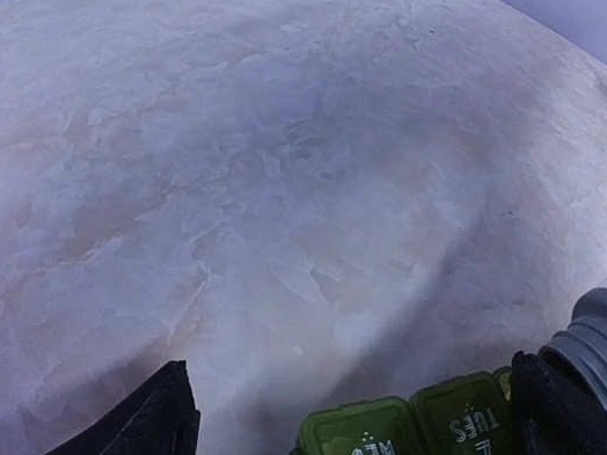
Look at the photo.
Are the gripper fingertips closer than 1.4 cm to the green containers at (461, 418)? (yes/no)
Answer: No
